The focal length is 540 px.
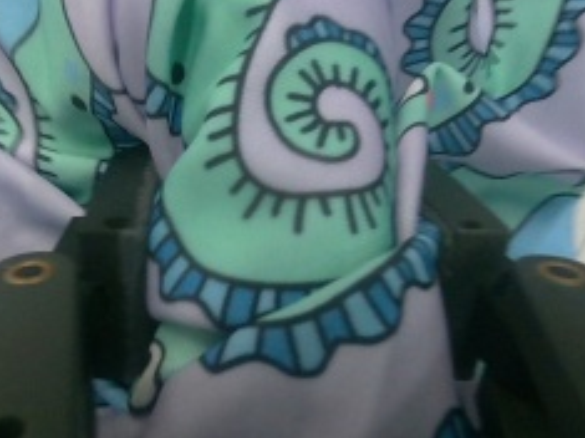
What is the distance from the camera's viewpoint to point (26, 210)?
0.311ft

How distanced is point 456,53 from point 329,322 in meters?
0.060

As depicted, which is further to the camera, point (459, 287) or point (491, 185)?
point (491, 185)

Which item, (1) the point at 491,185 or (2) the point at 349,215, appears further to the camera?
(1) the point at 491,185

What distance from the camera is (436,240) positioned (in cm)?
8.6

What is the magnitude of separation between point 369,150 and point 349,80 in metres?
0.011

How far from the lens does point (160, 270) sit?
0.080 m

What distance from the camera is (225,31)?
8.3 centimetres

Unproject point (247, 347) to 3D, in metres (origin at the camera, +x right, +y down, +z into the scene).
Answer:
(-0.006, 0.017, 0.072)

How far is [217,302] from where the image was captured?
0.077 meters

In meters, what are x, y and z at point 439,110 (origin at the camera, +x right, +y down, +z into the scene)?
(0.027, -0.020, 0.105)

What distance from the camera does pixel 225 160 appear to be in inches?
3.12

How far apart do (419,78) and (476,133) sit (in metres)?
0.015

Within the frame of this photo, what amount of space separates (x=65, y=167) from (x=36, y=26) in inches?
1.04

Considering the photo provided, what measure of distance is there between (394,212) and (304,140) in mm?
18

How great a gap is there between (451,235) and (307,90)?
3.1 cm

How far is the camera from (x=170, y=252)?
0.262 ft

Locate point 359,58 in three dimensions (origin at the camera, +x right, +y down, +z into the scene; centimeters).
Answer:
(1.0, -2.5, 8.5)

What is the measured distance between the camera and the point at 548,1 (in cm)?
10.2

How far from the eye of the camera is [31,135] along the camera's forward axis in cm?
9.9
